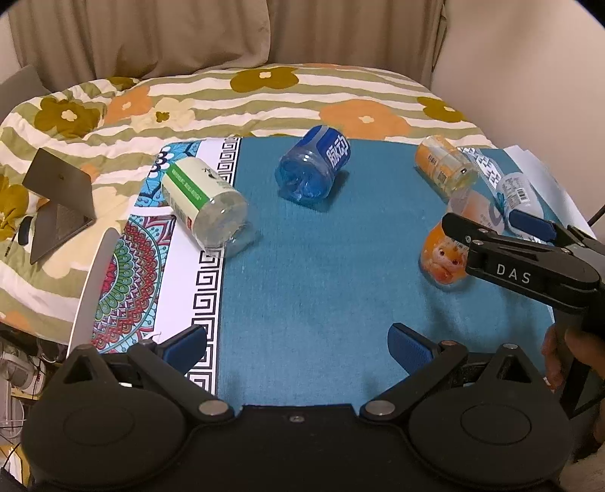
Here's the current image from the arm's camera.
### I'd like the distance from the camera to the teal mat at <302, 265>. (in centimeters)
27.5 centimeters.

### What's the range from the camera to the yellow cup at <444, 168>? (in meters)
0.310 meters.

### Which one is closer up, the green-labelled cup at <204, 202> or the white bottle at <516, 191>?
The green-labelled cup.

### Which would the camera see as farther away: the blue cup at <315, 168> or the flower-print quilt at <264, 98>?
The flower-print quilt.

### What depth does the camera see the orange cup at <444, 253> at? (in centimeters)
23.0 centimeters.

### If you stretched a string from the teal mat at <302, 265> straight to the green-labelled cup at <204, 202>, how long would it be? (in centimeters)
11.0 centimeters.

